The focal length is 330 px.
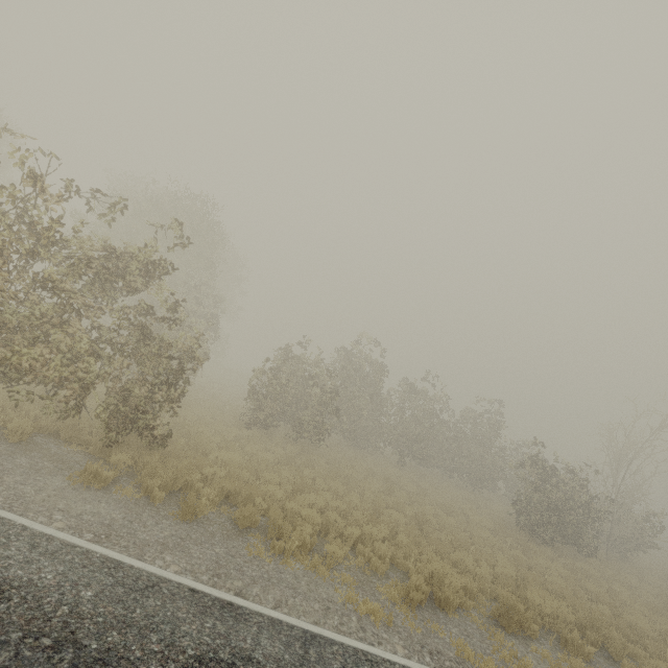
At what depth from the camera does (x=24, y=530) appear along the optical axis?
188 inches

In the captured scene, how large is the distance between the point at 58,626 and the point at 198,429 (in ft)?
30.9

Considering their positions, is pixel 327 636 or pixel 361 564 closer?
pixel 327 636

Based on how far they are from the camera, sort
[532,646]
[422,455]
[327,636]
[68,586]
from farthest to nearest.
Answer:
[422,455] > [532,646] > [327,636] > [68,586]

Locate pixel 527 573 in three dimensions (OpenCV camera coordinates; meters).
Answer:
(6.26, 7.75, 10.80)

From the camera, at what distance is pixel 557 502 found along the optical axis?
16.5m

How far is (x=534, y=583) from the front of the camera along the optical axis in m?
10.7

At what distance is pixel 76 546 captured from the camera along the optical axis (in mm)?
4875

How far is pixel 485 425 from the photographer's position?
24438mm

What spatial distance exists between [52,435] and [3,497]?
11.7 feet

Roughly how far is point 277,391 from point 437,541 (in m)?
9.18

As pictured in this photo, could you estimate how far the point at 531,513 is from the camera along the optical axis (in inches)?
654

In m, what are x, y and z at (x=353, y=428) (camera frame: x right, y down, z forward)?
(1.30, 6.35, 22.47)

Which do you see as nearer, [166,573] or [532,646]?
[166,573]

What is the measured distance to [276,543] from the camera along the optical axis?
23.1 feet

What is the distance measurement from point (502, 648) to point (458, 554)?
3.07m

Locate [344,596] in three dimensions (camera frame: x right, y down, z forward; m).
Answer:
(0.21, 5.03, 6.40)

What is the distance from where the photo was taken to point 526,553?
1386 cm

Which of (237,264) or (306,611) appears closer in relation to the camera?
(306,611)

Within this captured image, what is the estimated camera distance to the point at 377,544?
8797 millimetres

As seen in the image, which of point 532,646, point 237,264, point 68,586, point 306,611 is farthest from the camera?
point 237,264

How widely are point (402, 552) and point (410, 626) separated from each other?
2925 millimetres
